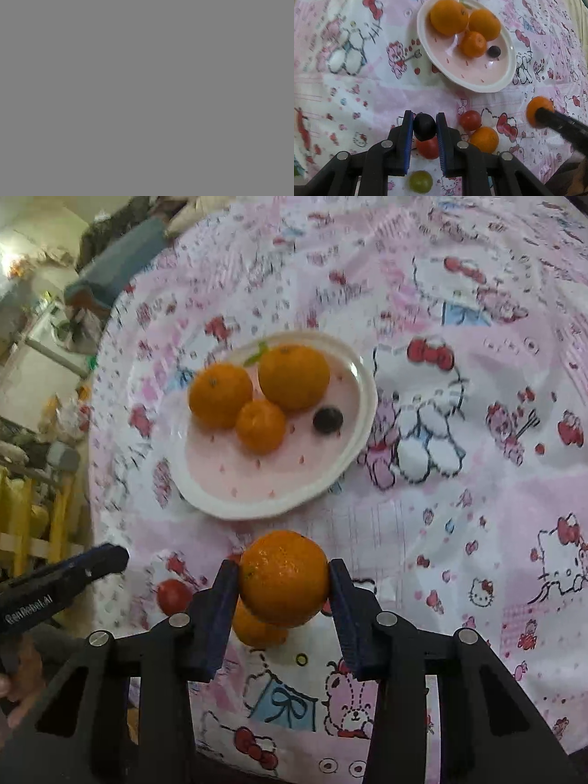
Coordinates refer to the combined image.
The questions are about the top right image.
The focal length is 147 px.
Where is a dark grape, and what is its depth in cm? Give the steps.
Location: (424, 126)
Opposite edges: (421, 112), (427, 140)
Size in the image = √((427 − 421)² + (140 − 112)²) = 29 px
Physical size ≈ 2.3 cm
Depth = focal length × physical size ÷ size in the image = 147 × 2.3 ÷ 29 = 11.7 cm
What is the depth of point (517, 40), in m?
0.277
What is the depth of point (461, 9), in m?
0.202
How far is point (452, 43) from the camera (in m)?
0.241
